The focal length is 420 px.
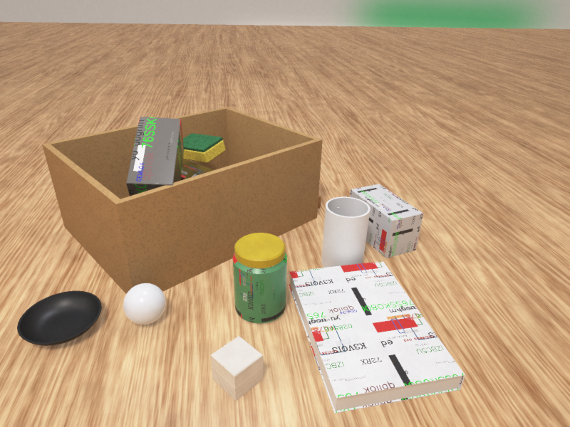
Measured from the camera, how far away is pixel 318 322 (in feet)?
1.85

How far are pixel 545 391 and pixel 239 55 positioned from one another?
2.63 metres

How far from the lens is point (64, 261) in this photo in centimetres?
71.4

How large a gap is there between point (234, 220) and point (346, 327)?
26.3cm

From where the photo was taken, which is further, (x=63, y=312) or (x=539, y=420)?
(x=63, y=312)

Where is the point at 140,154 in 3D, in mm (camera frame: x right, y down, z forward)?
(-215, -88, 620)

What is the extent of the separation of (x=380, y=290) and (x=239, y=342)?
236mm

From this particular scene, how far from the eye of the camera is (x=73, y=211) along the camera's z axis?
72.3 cm

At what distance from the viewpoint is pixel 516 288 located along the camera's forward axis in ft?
2.23

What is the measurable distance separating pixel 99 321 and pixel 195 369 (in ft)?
0.56

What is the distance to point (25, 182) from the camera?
98.4 cm

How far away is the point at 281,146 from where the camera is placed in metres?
0.86

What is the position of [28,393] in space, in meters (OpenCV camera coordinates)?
(-0.300, 0.211, 0.487)

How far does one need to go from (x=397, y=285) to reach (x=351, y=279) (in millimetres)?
69

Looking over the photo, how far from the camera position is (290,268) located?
28.03 inches

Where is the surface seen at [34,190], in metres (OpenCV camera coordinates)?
(-0.570, -0.053, 0.949)

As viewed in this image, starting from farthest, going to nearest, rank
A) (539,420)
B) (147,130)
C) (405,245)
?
(405,245) → (147,130) → (539,420)

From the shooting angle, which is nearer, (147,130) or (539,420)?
(539,420)

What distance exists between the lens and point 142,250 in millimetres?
597

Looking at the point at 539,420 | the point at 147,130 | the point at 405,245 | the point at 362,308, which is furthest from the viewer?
the point at 405,245

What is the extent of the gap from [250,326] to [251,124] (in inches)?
18.83

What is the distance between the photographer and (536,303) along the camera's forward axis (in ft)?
2.13
